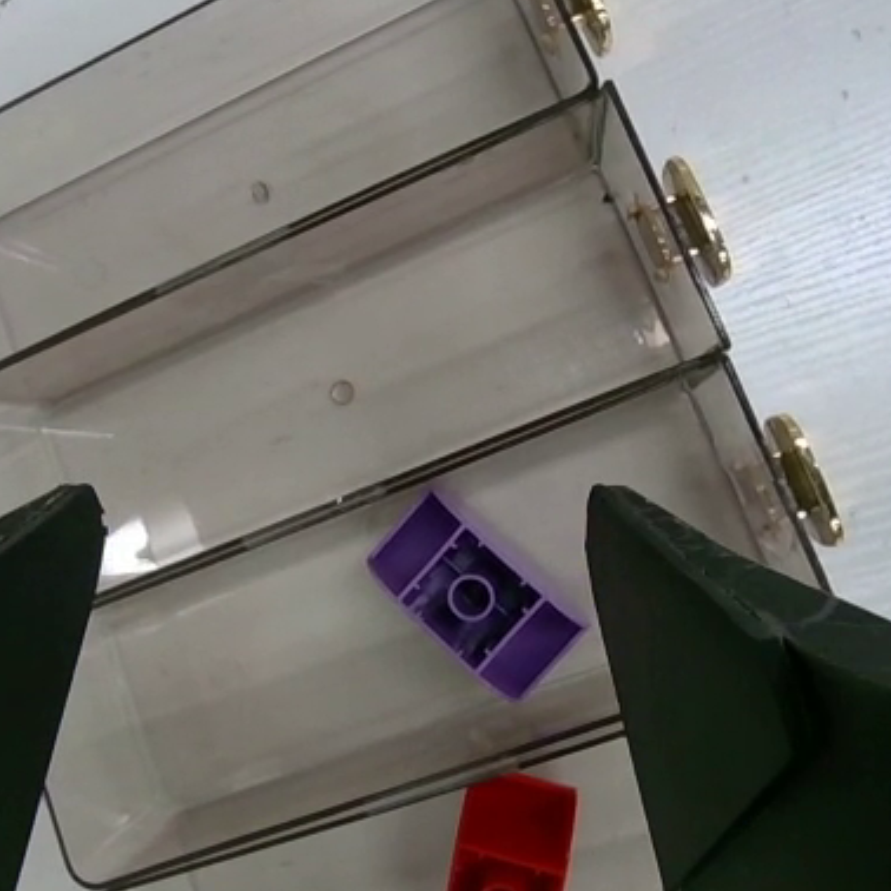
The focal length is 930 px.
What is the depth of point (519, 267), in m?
0.310
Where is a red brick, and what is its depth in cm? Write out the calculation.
Position in the image: (510, 875)
Endpoints: (450, 859), (566, 878)
Size in pixels = sqrt((566 - 450)^2 + (878 - 859)^2) = 118 px
Physical size ≈ 3.3 cm
Distance from the camera = focal length * physical size / size in pixels = 930 * 3.3 / 118 = 26.0 cm
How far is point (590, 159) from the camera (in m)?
0.304
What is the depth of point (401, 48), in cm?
32.5
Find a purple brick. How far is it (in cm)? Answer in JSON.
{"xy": [474, 595], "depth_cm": 27.2}
